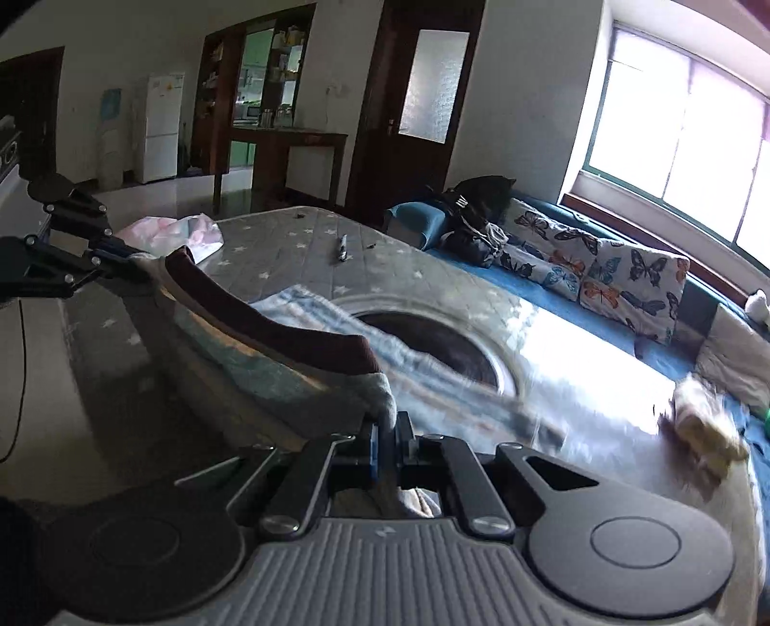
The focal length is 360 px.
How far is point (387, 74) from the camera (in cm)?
235.7
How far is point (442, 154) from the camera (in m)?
2.447
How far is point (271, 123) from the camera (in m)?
2.576
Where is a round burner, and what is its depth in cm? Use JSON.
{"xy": [421, 333], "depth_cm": 50.9}
